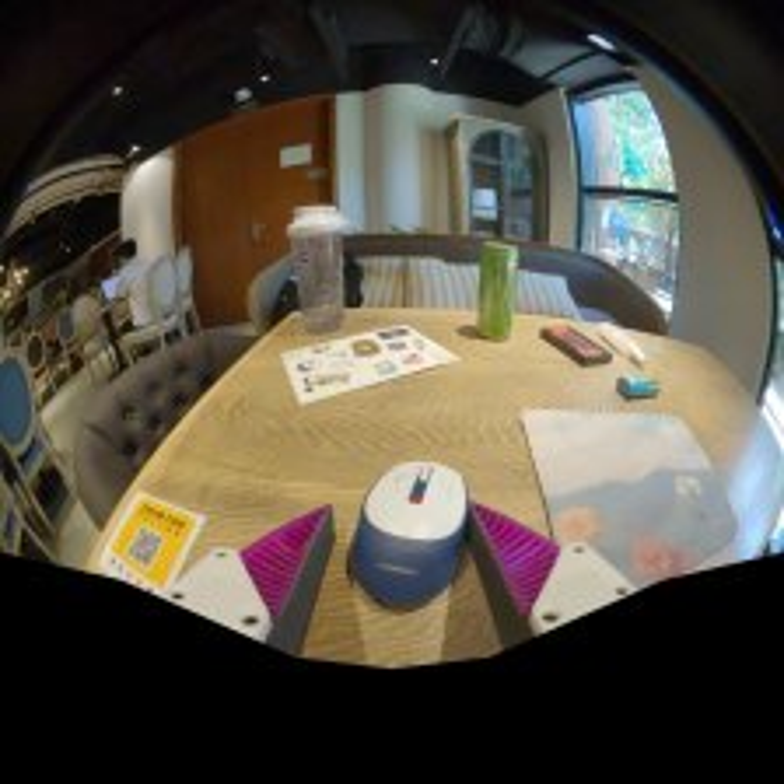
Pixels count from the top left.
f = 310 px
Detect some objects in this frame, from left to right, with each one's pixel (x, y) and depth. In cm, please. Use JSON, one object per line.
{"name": "clear plastic bottle", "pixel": [316, 232], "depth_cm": 41.2}
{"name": "sticker sheet", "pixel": [334, 369], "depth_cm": 40.0}
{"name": "striped cushion", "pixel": [383, 274], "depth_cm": 133.9}
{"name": "blue and white computer mouse", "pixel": [411, 530], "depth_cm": 15.0}
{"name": "striped cushion", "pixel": [428, 281], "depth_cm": 125.7}
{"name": "glass door cabinet", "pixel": [495, 169], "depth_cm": 198.5}
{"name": "green beverage can", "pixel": [498, 264], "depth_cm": 40.4}

